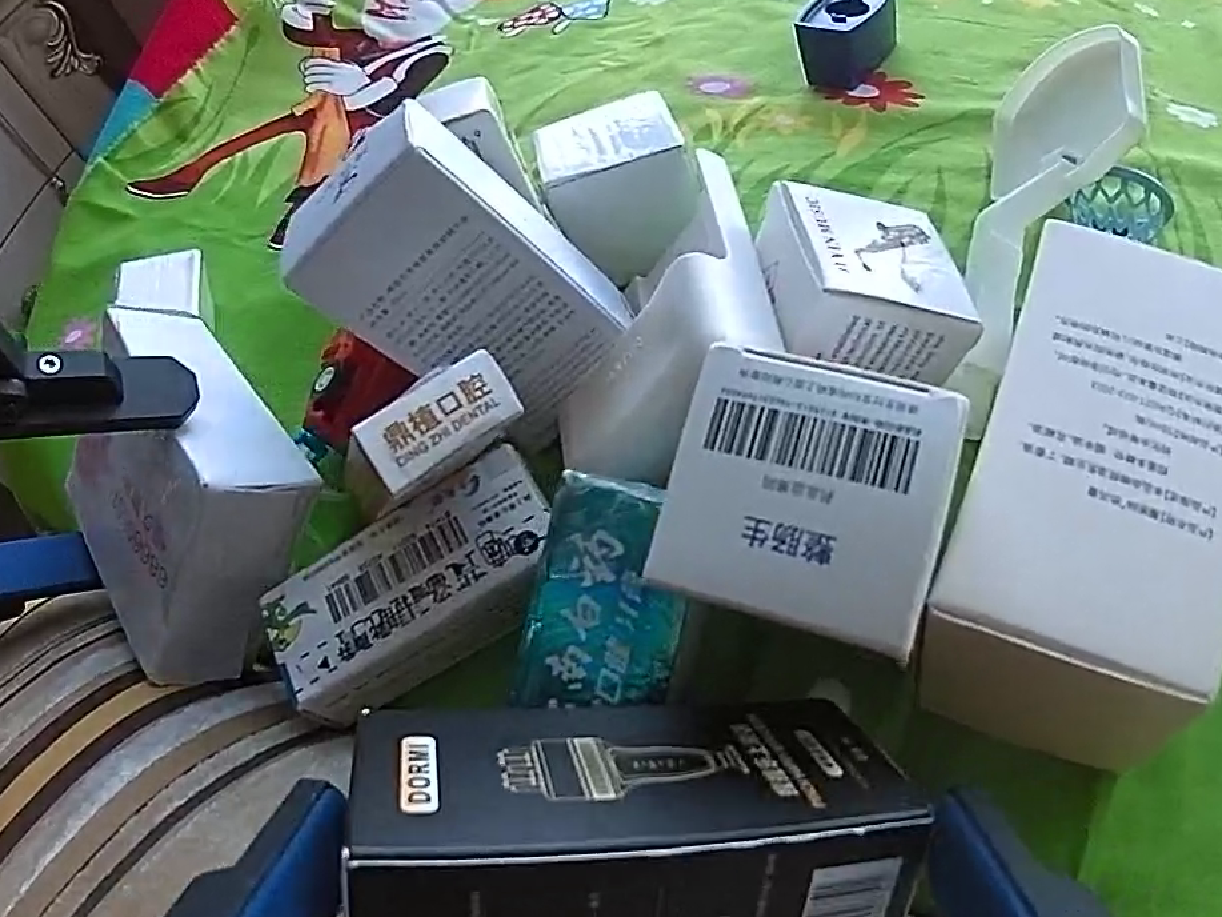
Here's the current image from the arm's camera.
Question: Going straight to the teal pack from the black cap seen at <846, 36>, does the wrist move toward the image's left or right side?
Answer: left

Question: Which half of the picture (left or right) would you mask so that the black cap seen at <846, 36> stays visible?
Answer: left

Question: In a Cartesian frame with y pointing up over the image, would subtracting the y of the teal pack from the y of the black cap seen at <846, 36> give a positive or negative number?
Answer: positive

